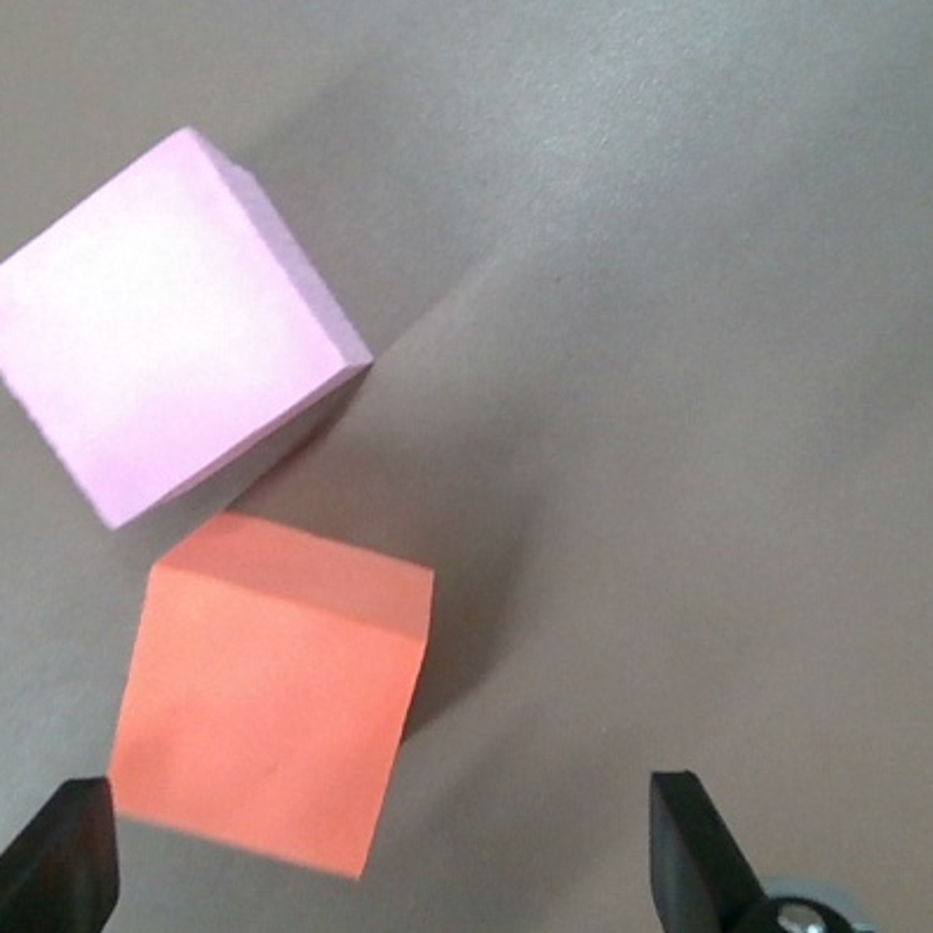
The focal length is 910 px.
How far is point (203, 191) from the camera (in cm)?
18.3
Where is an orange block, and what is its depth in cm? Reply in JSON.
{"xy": [280, 640], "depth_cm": 19.6}
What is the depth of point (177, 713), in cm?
19.9
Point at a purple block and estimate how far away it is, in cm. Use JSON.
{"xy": [165, 325], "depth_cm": 18.6}
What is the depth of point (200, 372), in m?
0.187
